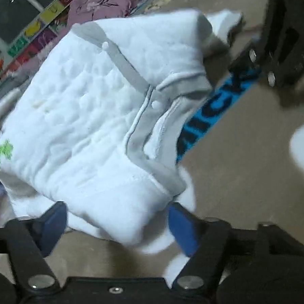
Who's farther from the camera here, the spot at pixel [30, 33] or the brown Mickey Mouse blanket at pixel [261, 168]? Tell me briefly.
The spot at pixel [30, 33], by depth.
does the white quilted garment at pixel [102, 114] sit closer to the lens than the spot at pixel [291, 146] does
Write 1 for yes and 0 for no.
0
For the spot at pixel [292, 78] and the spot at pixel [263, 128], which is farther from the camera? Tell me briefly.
That would be the spot at pixel [263, 128].
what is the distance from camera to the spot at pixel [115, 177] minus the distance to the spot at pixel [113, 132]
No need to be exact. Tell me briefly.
Roughly -42 millimeters.
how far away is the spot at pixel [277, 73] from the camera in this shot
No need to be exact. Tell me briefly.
Its depth is about 135 millimeters.
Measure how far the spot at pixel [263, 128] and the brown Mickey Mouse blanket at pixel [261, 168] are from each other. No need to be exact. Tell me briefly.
It's about 33 millimeters.
